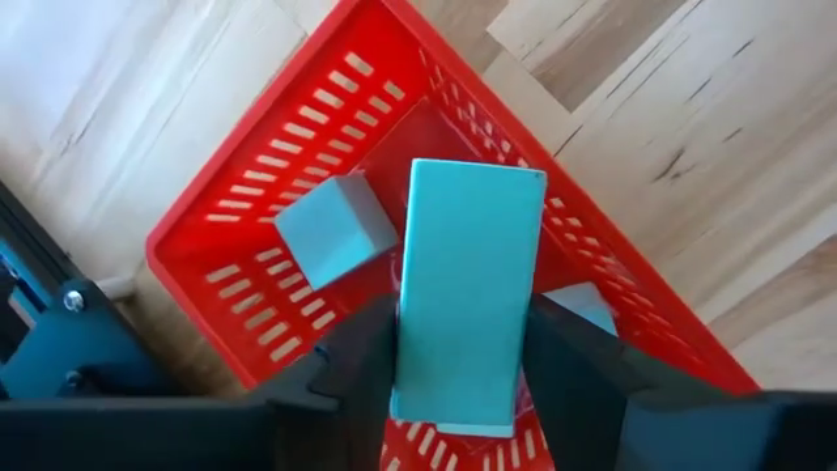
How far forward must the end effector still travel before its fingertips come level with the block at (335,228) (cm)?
4.0 cm
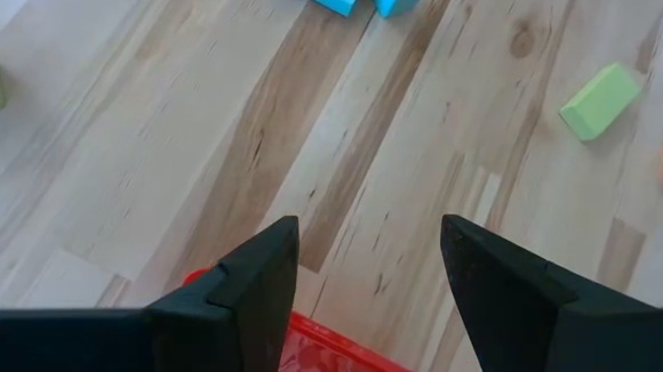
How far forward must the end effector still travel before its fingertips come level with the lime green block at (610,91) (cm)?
18.3 cm
